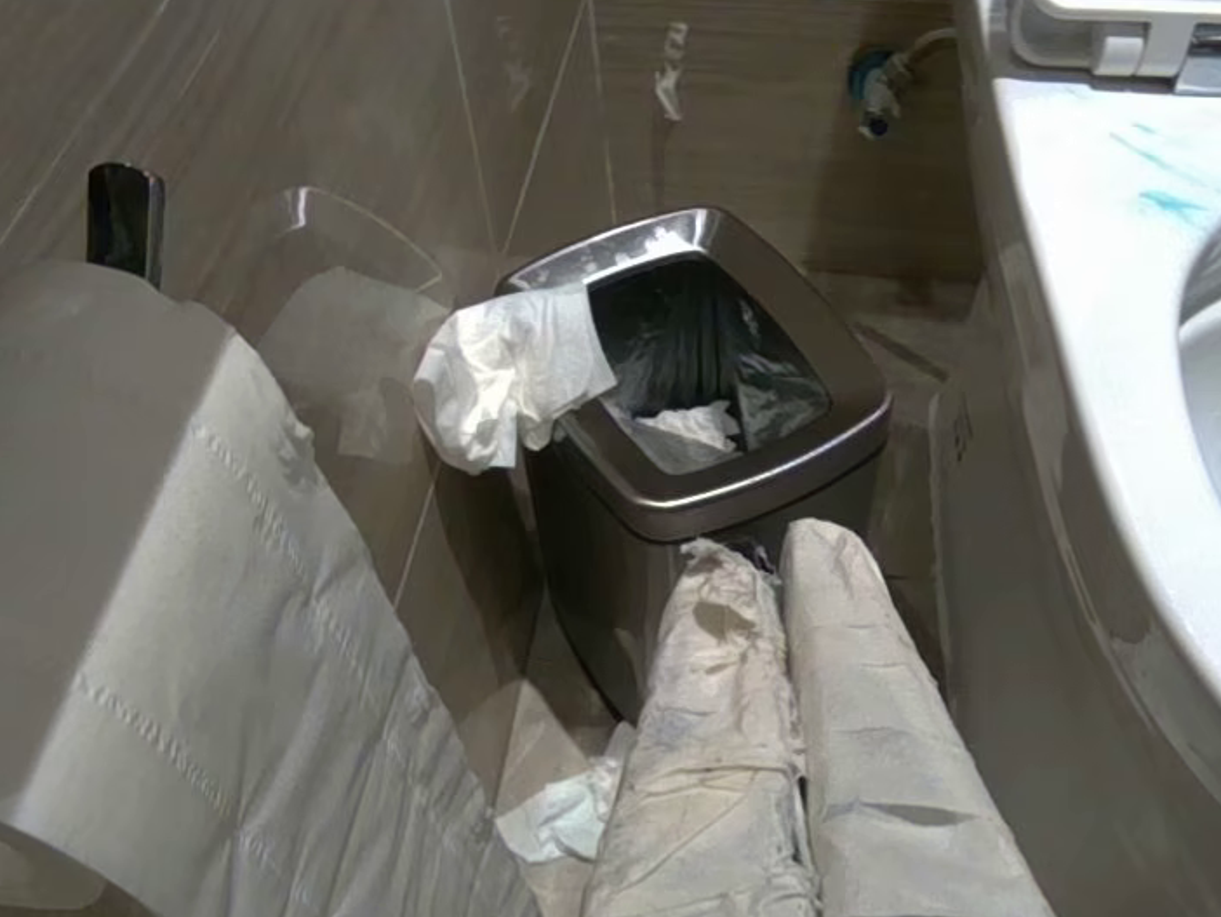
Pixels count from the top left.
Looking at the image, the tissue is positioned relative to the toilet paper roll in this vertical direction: up.
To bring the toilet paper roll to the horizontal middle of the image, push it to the right.
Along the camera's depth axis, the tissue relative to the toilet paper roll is farther.
